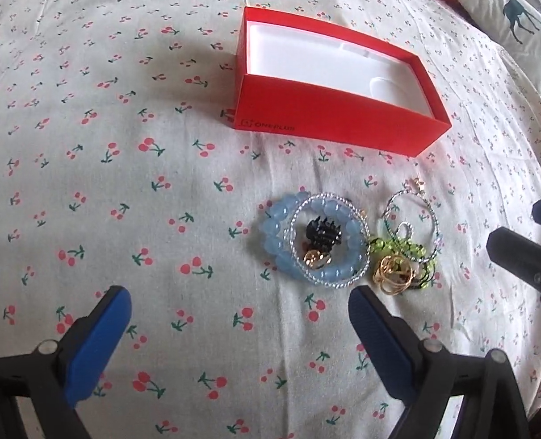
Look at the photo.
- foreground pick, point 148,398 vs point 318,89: point 148,398
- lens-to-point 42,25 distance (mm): 198
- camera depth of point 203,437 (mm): 115
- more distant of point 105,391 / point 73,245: point 73,245
